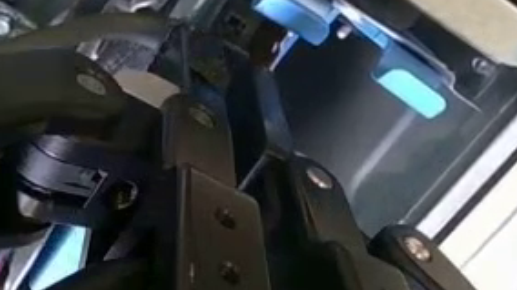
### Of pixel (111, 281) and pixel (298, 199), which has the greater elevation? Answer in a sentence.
Pixel (111, 281) is higher.

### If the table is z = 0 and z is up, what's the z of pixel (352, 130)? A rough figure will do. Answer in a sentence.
Its height is 4 inches.

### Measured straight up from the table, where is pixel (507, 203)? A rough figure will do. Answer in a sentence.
Its height is 0 inches.

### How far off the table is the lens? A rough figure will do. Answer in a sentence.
The camera is at 12 inches.

